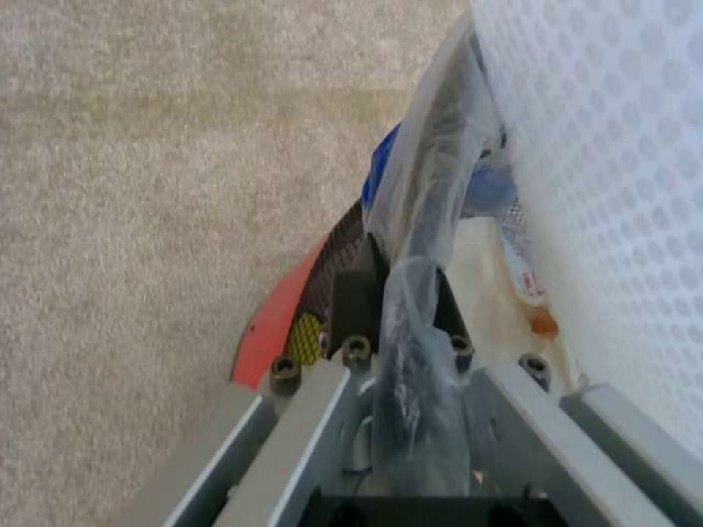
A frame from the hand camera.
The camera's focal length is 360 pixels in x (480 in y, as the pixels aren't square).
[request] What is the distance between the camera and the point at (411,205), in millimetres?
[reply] 117 mm
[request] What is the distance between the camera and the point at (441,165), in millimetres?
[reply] 116 mm
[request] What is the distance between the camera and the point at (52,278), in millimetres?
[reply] 307 mm
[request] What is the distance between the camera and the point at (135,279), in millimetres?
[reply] 333 mm
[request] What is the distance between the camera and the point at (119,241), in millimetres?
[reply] 336 mm
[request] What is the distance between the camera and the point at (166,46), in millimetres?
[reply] 415 mm
